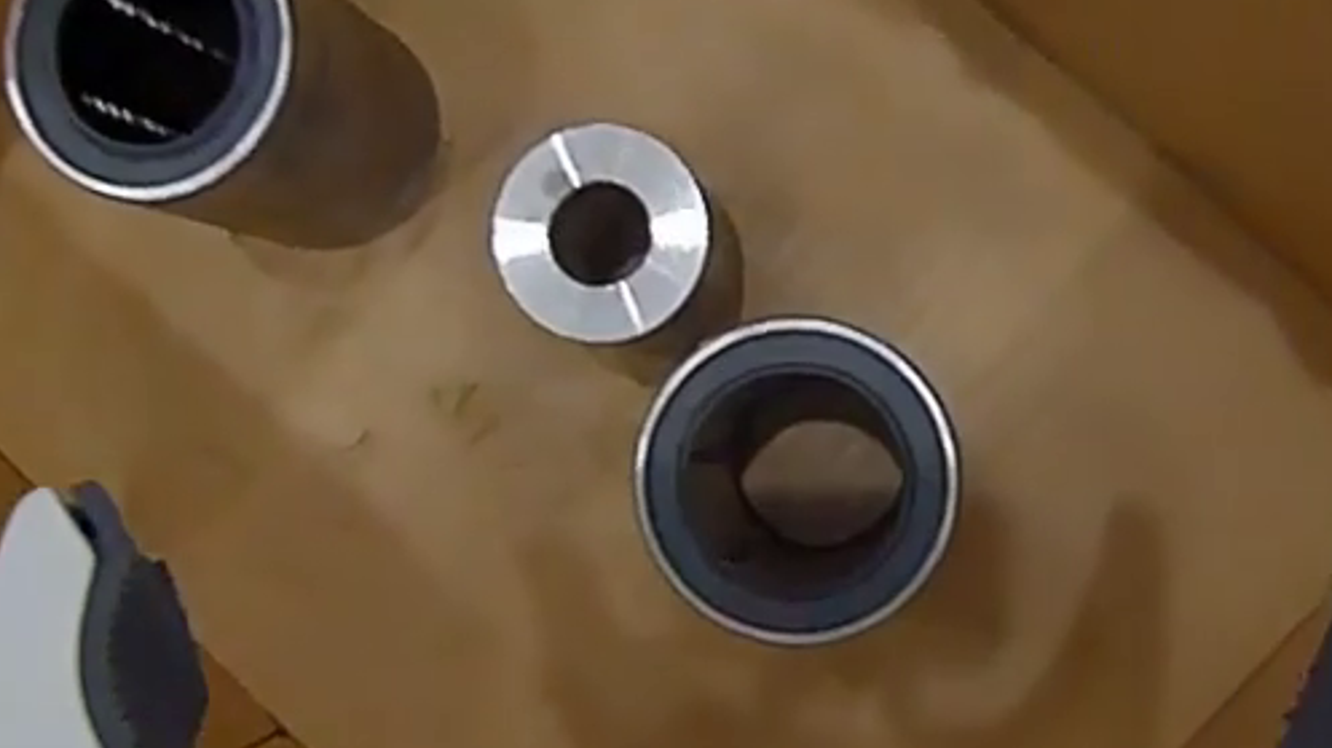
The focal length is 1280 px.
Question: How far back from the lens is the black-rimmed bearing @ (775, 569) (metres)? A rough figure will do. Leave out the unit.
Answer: 0.22

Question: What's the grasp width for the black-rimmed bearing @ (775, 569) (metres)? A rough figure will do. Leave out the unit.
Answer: 0.05

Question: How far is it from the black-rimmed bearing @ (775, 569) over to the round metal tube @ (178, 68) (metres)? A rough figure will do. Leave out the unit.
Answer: 0.14

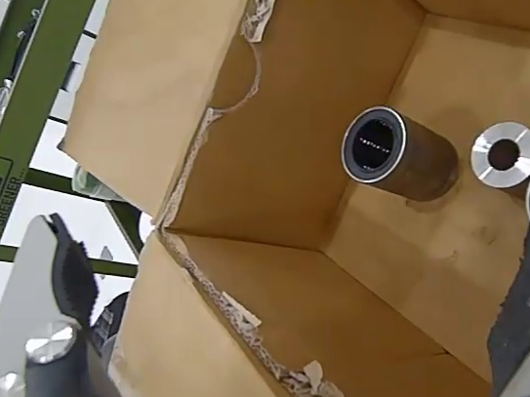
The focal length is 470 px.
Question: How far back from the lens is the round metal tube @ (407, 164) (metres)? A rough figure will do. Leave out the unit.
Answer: 0.28

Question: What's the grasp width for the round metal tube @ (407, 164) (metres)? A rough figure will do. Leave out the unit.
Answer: 0.05

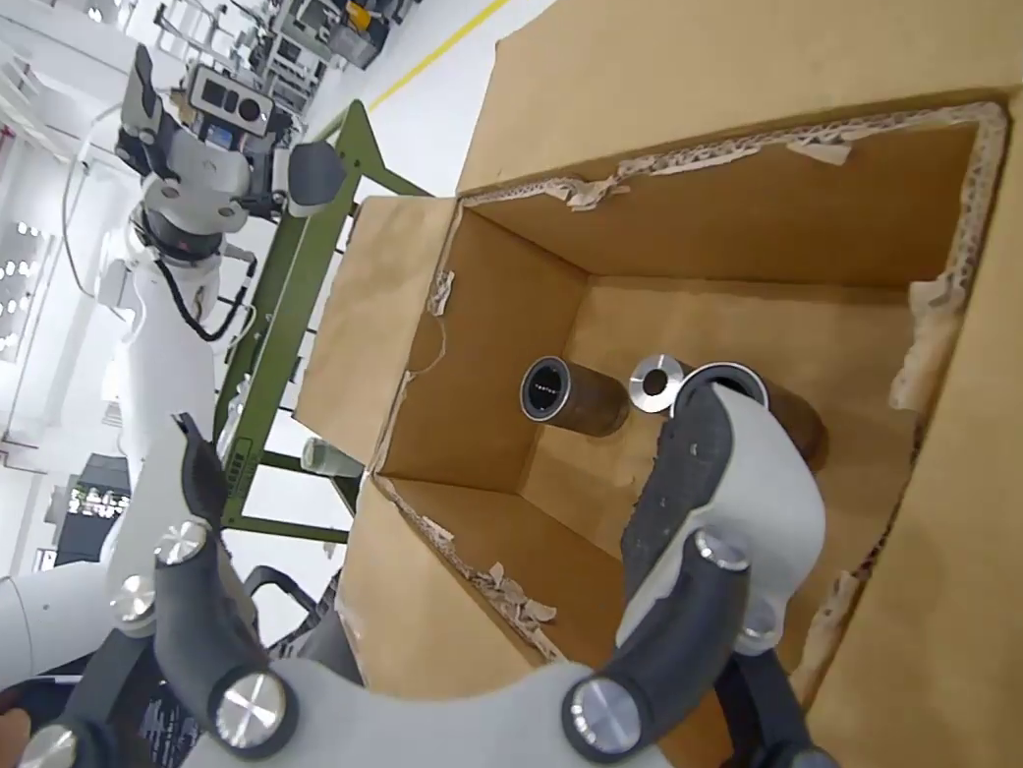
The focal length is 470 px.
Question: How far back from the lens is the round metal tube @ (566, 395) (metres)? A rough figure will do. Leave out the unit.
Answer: 0.33

